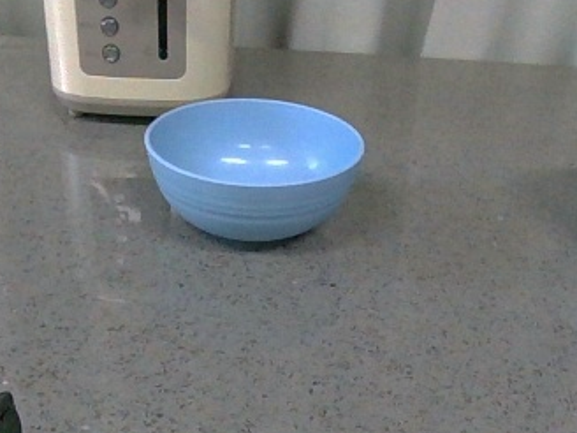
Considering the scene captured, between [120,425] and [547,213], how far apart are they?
0.336m

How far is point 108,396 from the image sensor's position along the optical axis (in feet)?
0.990

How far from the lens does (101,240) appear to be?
42.2 cm

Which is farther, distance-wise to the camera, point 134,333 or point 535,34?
point 535,34

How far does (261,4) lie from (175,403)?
2.006 feet

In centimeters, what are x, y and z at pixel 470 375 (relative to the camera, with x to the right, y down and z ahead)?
(8.6, 7.6, 33.4)

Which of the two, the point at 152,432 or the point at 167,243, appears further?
the point at 167,243

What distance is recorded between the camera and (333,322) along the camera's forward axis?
0.364 meters

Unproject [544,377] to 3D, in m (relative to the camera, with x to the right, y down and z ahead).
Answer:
(0.121, 0.077, 0.337)

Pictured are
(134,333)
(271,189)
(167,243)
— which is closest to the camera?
(134,333)

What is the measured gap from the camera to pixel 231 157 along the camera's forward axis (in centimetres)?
49.6

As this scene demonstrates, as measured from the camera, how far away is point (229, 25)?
577mm

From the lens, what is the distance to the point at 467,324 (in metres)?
0.371

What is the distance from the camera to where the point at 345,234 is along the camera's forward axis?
0.450 m

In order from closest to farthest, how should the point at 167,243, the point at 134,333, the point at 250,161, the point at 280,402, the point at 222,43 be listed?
the point at 280,402 < the point at 134,333 < the point at 167,243 < the point at 250,161 < the point at 222,43

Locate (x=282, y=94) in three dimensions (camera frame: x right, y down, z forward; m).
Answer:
(-0.007, -0.118, 0.696)

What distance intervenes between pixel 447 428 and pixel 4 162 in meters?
0.378

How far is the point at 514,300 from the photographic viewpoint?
395mm

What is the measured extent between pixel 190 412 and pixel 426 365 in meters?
0.117

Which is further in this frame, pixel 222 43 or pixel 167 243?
pixel 222 43

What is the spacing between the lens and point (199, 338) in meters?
0.344

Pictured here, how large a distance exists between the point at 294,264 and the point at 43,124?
29.6 cm

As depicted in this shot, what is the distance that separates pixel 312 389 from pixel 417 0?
1.996 feet
